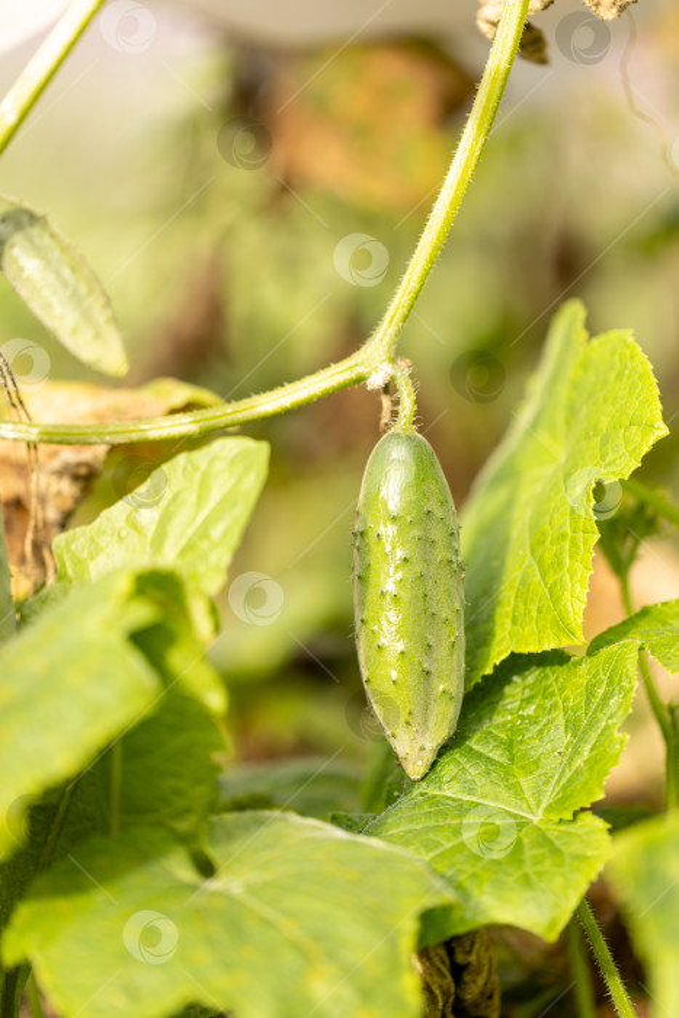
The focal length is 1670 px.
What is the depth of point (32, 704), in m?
0.329
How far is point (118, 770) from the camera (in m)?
0.398
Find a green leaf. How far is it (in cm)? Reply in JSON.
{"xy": [553, 490], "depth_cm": 47.7}
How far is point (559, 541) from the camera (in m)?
0.450
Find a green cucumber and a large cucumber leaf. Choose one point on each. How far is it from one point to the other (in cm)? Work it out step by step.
Green cucumber: at (409, 598), depth ≈ 42.1 cm
Large cucumber leaf: at (521, 790), depth ≈ 41.0 cm
Offset in the image plane ≈ 5.4 cm
Depth offset = 42.1 - 41.0 = 1.1 cm
Straight-line distance = sqrt(offset in the image plane^2 + depth offset^2) = sqrt(5.4^2 + 1.1^2) = 5.5 cm
